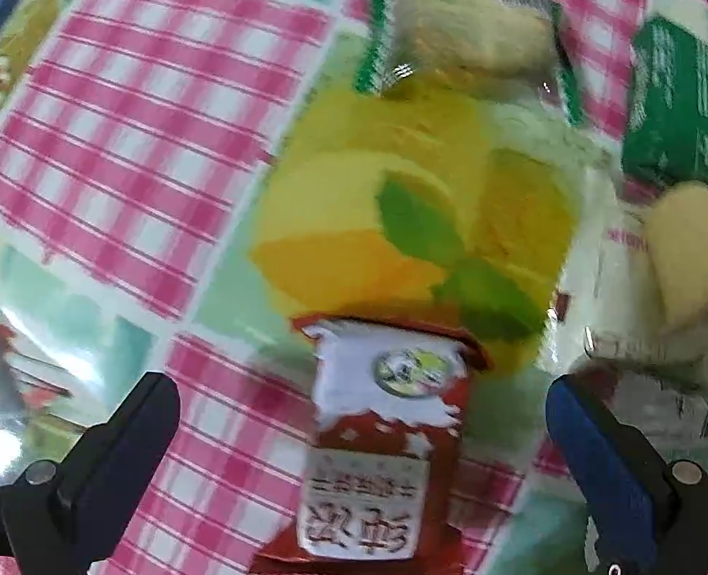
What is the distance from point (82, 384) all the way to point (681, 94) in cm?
23.4

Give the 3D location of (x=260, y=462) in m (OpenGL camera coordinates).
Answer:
(-0.029, -0.055, -0.131)

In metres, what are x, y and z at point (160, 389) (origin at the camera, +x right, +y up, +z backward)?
(-0.046, -0.025, -0.098)

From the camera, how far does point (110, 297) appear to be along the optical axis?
13.5cm

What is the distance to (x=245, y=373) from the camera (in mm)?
134

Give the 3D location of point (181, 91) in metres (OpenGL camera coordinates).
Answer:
(-0.062, 0.069, -0.142)

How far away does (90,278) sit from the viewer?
136 mm

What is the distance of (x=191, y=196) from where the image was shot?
0.139 metres

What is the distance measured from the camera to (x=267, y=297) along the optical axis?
0.137 metres

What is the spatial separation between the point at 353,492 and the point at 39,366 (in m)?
0.118

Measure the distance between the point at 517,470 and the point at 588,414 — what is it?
0.051m

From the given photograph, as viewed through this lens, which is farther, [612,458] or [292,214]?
[292,214]

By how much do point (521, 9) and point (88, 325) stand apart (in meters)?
0.184

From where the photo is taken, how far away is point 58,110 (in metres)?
0.142

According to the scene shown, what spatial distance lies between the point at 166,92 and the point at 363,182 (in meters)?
0.080

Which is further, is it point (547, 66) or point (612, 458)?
point (547, 66)

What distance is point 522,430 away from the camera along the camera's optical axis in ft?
0.434

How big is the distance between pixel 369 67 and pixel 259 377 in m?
0.104

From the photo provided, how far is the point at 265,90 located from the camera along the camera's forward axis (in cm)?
14.2

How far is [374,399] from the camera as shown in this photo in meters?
0.111
